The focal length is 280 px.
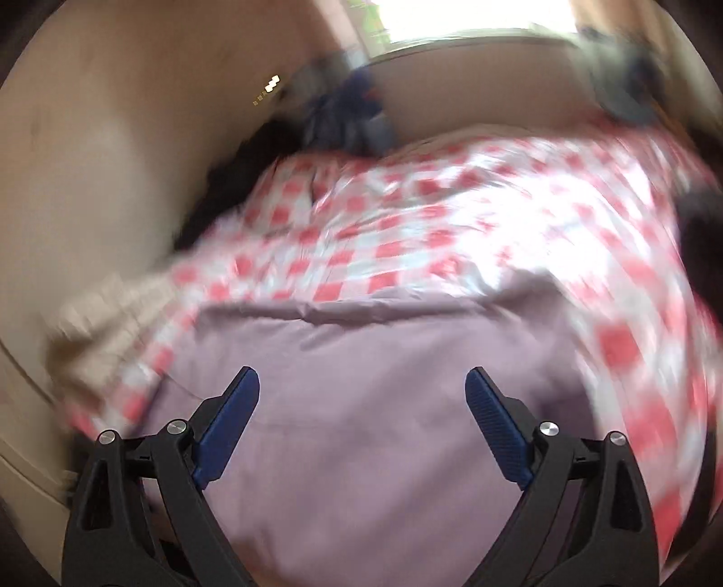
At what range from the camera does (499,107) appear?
80.4cm

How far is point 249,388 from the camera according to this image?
4.14 inches

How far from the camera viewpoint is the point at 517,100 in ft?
2.445

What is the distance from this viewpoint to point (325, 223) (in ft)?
2.583

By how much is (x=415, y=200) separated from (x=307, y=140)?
65.2 cm

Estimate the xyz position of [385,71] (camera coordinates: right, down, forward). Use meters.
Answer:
(0.112, -0.904, 0.841)

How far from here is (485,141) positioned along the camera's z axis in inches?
31.59

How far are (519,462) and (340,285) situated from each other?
0.476 metres

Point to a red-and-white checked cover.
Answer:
(406,225)

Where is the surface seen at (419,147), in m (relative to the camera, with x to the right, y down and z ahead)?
(0.248, -0.596, 0.980)

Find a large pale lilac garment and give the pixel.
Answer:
(361, 361)

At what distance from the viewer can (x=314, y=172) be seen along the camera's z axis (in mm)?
963

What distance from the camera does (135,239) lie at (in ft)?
2.443

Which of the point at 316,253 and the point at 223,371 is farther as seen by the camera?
the point at 316,253

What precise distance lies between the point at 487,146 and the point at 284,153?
0.829 metres

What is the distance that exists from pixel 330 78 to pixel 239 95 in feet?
1.758

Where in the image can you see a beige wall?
(112, 157)

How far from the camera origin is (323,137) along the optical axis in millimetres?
1049

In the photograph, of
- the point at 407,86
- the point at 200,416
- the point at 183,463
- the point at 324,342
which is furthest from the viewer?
the point at 407,86

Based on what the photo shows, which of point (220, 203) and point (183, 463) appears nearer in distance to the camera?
point (183, 463)
